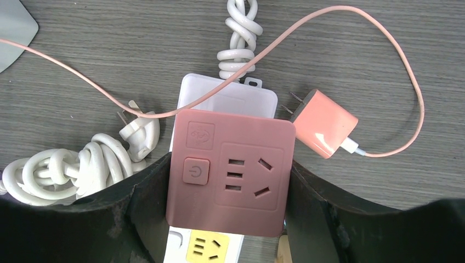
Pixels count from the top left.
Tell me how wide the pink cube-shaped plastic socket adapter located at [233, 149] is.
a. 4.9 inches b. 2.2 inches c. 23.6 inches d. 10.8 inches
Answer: b
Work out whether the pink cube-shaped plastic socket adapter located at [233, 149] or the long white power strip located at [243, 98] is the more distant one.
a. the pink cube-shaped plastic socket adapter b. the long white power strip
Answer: b
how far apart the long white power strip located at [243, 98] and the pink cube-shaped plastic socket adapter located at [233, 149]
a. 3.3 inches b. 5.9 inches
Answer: a
